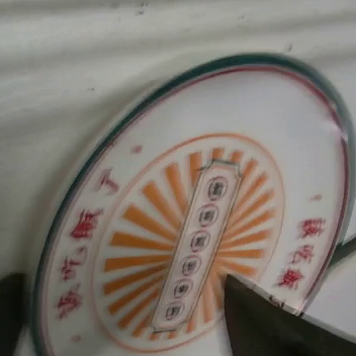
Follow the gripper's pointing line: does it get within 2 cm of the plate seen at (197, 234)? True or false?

false

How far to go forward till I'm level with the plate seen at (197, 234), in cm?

3.5

